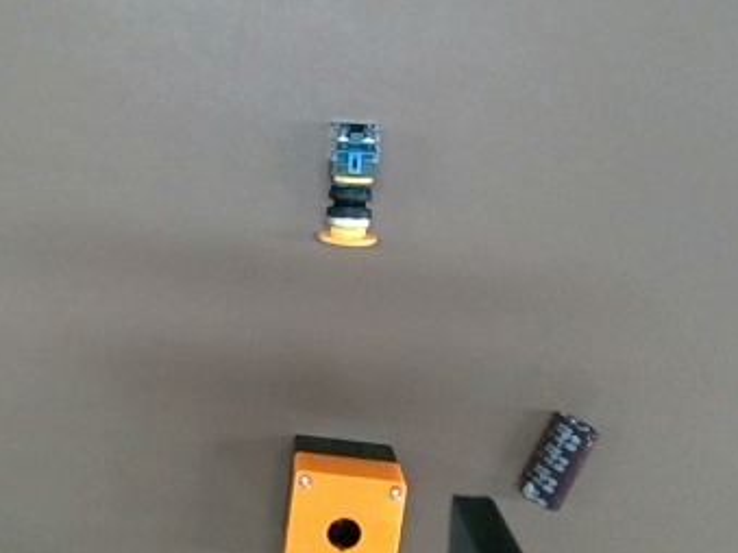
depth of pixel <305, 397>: 60 cm.
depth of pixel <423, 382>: 61 cm.
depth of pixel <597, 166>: 59 cm.
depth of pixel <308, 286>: 59 cm.
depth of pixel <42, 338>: 57 cm.
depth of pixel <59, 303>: 57 cm.
